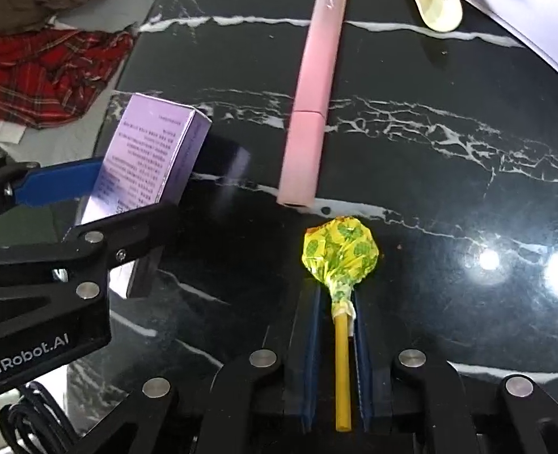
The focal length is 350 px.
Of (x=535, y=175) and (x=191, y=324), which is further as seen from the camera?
(x=191, y=324)

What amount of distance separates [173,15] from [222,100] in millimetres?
90

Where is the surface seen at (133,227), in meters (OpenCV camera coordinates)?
(-0.056, 0.001, 0.125)

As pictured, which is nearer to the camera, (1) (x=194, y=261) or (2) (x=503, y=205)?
(2) (x=503, y=205)

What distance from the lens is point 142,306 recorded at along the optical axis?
17.8cm

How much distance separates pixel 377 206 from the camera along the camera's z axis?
0.463ft

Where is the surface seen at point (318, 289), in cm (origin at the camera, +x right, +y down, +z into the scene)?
(1.2, 2.0, 11.1)

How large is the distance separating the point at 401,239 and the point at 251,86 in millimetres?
105

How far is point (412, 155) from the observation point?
138mm

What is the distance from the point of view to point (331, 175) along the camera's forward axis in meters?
0.149

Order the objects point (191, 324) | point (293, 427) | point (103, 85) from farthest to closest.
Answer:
point (103, 85) → point (191, 324) → point (293, 427)

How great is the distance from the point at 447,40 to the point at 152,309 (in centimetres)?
20.3

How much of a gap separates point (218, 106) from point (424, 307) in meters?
0.139

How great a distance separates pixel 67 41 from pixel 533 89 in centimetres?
80.4

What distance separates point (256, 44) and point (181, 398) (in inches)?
6.64

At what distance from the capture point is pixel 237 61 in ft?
0.568

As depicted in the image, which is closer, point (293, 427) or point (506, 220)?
point (293, 427)

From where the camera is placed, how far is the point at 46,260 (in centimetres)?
8.8

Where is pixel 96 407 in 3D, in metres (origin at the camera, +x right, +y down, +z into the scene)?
(-0.126, 0.120, 0.188)

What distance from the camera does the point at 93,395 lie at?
0.189 meters

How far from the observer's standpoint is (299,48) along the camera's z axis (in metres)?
0.162

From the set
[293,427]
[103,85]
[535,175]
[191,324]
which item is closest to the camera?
[293,427]

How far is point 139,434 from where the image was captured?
58 millimetres
